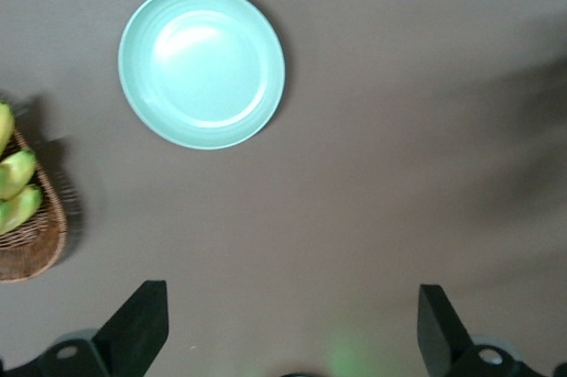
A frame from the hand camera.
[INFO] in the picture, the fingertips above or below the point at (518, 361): above
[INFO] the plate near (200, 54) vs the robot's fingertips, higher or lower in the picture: higher
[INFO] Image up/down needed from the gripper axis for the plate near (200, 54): up
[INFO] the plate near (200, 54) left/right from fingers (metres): left by 0.139
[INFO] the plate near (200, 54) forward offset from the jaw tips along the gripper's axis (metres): 0.378
